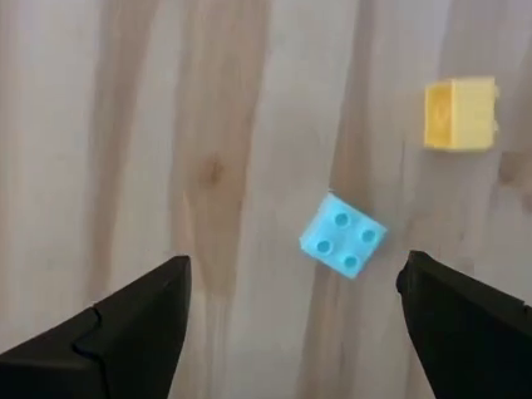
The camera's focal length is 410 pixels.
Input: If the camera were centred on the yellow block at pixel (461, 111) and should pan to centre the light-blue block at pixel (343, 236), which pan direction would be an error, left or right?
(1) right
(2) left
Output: 1
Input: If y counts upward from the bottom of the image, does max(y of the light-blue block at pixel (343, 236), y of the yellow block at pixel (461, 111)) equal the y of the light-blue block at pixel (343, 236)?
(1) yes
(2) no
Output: 2
